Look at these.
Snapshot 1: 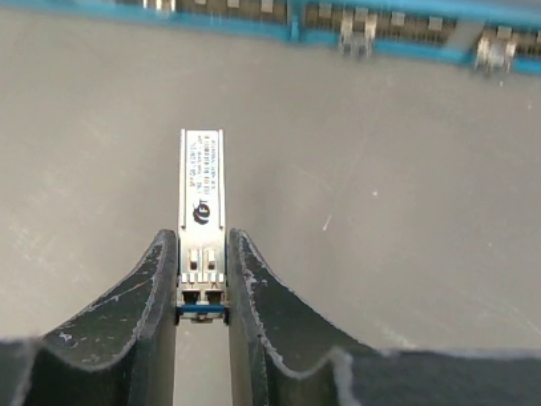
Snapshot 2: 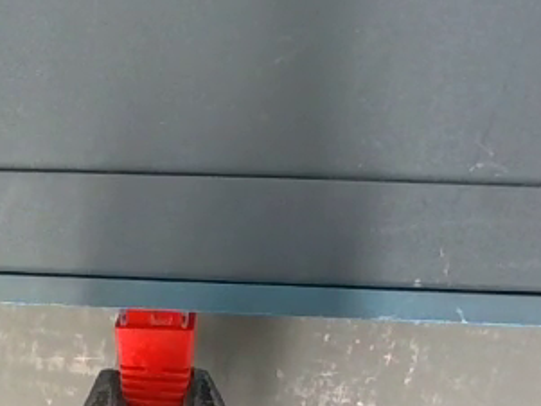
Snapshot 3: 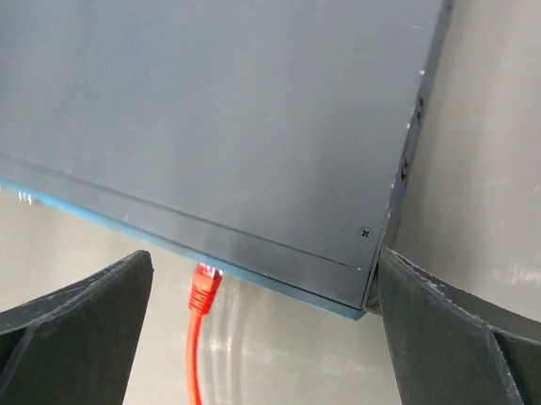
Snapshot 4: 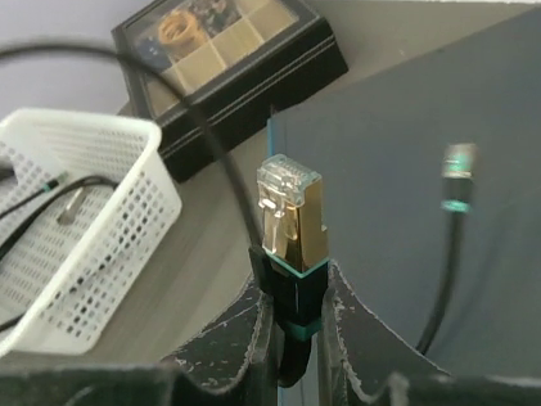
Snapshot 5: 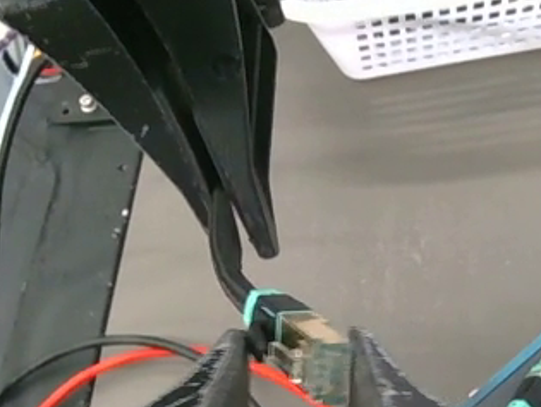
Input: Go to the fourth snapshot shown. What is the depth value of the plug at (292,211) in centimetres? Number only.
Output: 10.0
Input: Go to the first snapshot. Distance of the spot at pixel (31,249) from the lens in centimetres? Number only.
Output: 21.7
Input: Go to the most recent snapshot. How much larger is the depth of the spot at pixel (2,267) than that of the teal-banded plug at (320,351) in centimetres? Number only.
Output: 34.7
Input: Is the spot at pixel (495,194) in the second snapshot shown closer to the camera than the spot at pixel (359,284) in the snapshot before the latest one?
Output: yep
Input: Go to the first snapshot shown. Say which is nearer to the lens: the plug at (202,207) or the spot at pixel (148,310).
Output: spot at pixel (148,310)
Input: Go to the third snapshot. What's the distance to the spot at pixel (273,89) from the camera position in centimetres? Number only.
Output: 18.7
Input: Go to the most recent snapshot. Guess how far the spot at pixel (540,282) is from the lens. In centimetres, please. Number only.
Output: 38.2
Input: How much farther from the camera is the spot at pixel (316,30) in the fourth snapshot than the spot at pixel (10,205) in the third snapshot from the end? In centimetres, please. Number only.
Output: 22.4
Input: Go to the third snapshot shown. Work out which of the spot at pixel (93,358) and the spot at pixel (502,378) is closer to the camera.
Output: spot at pixel (502,378)
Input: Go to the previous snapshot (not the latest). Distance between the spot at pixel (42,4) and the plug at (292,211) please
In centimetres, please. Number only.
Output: 80.1
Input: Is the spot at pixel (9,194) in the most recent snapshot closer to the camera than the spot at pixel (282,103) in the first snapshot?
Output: nope
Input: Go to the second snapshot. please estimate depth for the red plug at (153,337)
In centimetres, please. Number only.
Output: 11.9
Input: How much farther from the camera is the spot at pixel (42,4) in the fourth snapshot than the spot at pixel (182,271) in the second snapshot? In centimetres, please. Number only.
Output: 66.3
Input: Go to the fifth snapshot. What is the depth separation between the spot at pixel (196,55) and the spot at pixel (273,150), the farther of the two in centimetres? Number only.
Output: 30.1
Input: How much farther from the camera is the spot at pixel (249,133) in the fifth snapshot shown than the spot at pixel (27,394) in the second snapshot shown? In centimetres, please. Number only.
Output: 5.2
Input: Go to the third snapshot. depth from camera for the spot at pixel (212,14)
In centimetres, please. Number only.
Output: 20.5
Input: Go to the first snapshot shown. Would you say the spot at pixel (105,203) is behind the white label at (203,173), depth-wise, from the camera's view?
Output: yep
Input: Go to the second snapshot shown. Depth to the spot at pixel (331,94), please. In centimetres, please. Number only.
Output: 9.7
